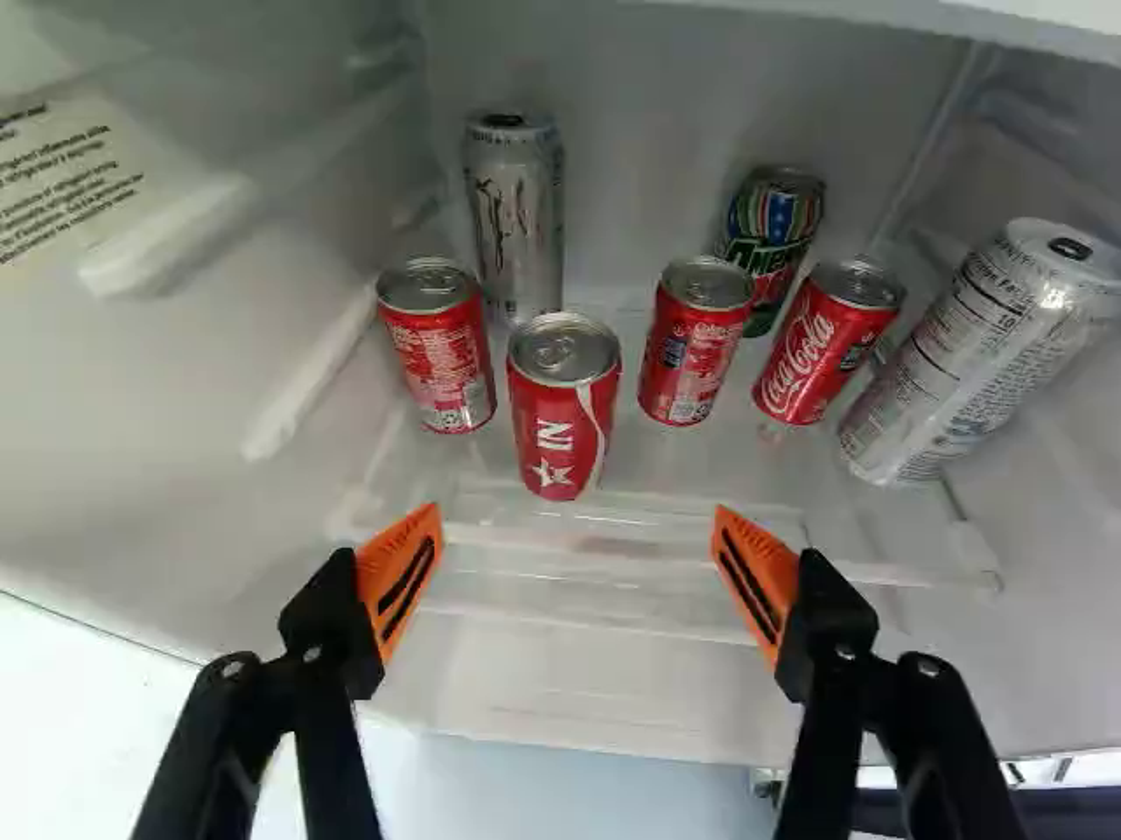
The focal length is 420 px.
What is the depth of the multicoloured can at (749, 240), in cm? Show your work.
Actual span ~ 6.4 cm
Edges: (723, 228), (799, 264)
Span in pixels = sqrt((799 - 723)**2 + (264 - 228)**2) = 84 px
Depth = focal length * actual span / span in pixels = 420 * 6.4 / 84 = 32.0 cm
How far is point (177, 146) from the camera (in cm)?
13.6
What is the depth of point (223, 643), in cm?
18.1
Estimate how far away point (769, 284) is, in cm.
32.8
